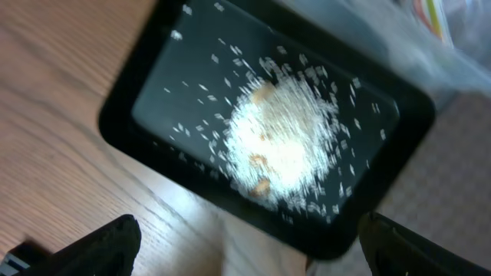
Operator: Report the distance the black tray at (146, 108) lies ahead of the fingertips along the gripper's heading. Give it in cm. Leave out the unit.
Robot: 18.1
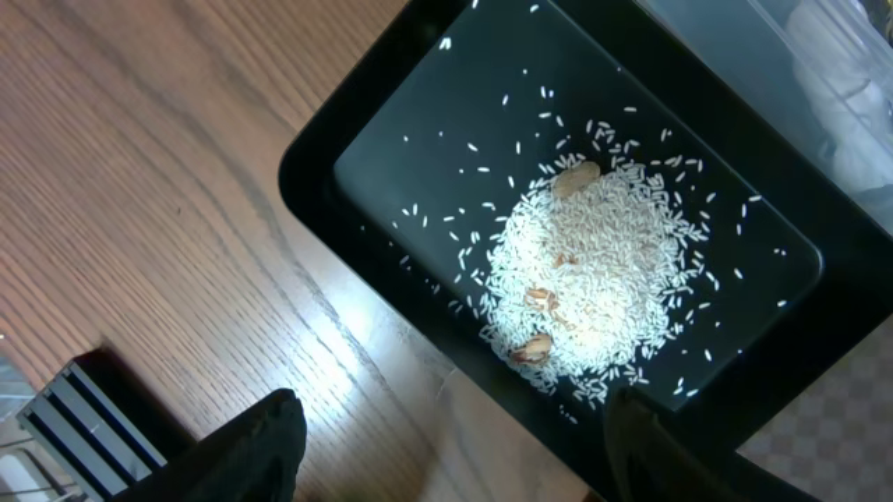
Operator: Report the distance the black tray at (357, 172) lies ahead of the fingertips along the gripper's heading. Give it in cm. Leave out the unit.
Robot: 19.0
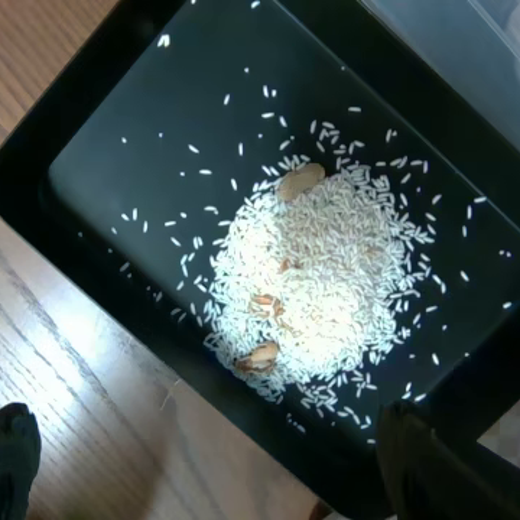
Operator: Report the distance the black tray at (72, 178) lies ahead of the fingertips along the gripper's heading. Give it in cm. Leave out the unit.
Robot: 18.7
